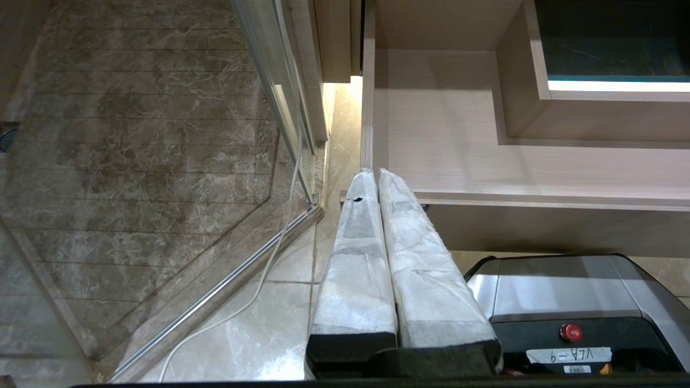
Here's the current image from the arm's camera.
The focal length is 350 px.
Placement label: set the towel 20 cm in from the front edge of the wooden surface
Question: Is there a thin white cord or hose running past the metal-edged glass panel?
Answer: Yes, a thin white cord or hose runs past the glass panel and down over the floor.

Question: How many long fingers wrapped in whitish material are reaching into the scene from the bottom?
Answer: Two

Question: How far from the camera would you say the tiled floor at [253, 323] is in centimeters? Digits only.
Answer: 74.2

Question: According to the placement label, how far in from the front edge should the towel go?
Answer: 20 cm

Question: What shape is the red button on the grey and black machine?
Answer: The red button is round.

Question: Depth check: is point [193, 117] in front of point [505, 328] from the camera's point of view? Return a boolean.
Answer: false

